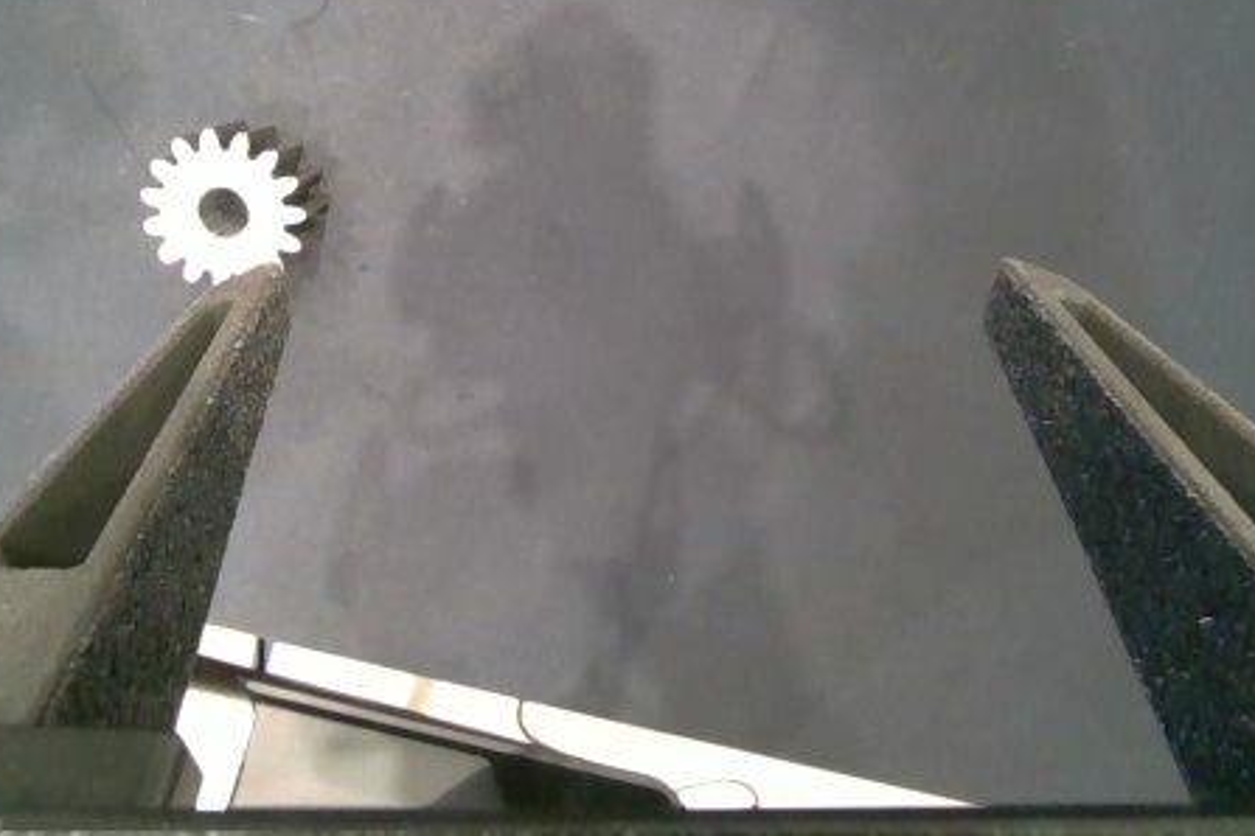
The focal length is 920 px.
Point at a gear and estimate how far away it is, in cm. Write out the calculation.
Position in the image: (226, 217)
Endpoints: (143, 226), (300, 181)
Size in the image = sqrt((300 - 143)^2 + (226 - 181)^2) = 163 px
Real size: about 5.1 cm
Distance = focal length * real size / size in the image = 920 * 5.1 / 163 = 28.8 cm
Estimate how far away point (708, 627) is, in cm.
35.7
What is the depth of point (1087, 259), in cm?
31.3
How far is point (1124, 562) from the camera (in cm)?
9.6
